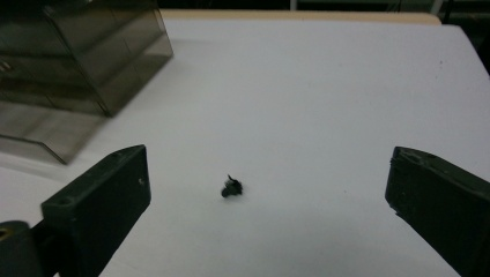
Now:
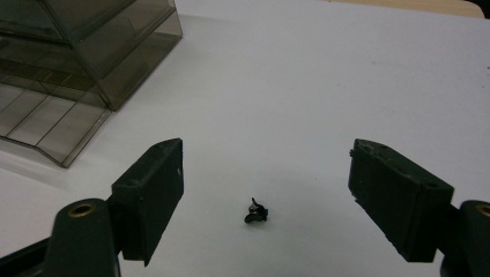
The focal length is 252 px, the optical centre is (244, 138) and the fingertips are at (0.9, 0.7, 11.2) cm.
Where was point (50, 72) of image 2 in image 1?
[55, 86]
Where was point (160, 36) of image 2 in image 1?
[152, 55]
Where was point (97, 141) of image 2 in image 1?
[95, 142]
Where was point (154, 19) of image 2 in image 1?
[147, 40]
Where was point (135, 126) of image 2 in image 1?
[130, 129]
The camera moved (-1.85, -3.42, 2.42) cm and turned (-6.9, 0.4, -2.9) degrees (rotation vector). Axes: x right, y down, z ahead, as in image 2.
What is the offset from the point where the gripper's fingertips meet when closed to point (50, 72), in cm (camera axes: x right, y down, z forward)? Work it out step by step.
In image 1: (55, 86)
Lens distortion: small
Without the rotation = (55, 86) rotated by (6.9, -0.4, 2.9) degrees = (49, 43)
Disparity in y = 43 - 72 = -29 px
Pixels from centre = 43 - 138 = -95 px
Depth = (focal length · move down - pixels from centre · move ahead) / disparity = (252 · (-3.42) - (-95) · 2.42) / (-29) = (-861.84 - (-229.9)) / (-29) = -631.94 / (-29) = 21.8 cm
Right of the camera ≈ -17.0 cm
Down from the camera ≈ -5.8 cm
Offset = (right, down, depth) - fingertips = (-17.0, -5.8, 21.8) - (0.9, 0.7, 11.2) = (-17.9, -6.5, 10.6) cm
Between the fingers? no
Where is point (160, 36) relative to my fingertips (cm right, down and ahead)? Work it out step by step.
In image 1: (152, 55)
Lens distortion: small
Without the rotation = (152, 55) rotated by (6.9, -0.4, 2.9) degrees = (151, 15)
Disparity in y = 15 - 36 = -21 px
Pixels from centre = 15 - 138 = -123 px
Depth = (focal length · move down - pixels from centre · move ahead) / disparity = (252 · (-3.42) - (-123) · 2.42) / (-21) = (-861.84 - (-297.66)) / (-21) = -564.18 / (-21) = 26.9 cm
Right of the camera ≈ -9.1 cm
Down from the camera ≈ -11.0 cm
Offset = (right, down, depth) - fingertips = (-9.1, -11.0, 26.9) - (0.9, 0.7, 11.2) = (-10.0, -11.7, 15.7) cm
Between the fingers? no
